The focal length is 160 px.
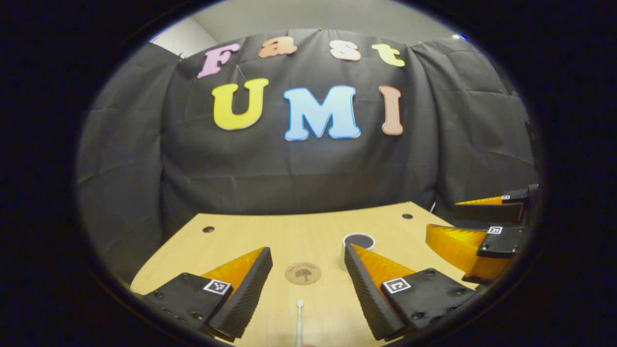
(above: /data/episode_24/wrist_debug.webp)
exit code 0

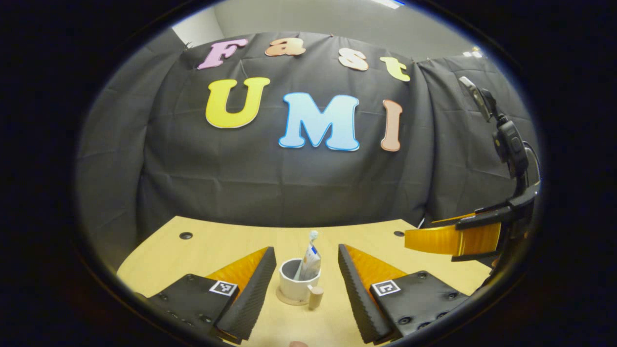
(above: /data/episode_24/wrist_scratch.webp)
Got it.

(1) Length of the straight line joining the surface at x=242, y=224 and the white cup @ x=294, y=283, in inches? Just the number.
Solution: 28.0
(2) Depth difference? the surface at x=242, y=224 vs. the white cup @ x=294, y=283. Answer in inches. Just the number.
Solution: 23.4
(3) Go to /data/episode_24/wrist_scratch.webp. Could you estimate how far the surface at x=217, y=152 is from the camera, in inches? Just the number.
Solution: 31.4
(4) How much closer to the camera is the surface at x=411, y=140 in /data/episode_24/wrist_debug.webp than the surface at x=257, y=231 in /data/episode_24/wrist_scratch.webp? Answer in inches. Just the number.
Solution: 4.3
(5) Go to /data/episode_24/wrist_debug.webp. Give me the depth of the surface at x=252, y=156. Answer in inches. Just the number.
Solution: 22.3
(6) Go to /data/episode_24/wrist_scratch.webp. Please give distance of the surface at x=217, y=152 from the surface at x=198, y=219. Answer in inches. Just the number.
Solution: 21.0
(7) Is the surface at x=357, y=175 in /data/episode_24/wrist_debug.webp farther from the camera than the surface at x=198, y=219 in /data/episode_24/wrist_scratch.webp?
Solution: No
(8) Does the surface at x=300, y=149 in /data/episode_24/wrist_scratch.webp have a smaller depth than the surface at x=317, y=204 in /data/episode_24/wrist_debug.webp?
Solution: No
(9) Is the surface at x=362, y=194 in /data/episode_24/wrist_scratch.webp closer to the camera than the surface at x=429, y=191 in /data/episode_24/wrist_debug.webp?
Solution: No
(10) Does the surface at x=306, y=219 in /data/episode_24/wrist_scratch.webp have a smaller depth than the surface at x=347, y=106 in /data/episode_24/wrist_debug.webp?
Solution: No
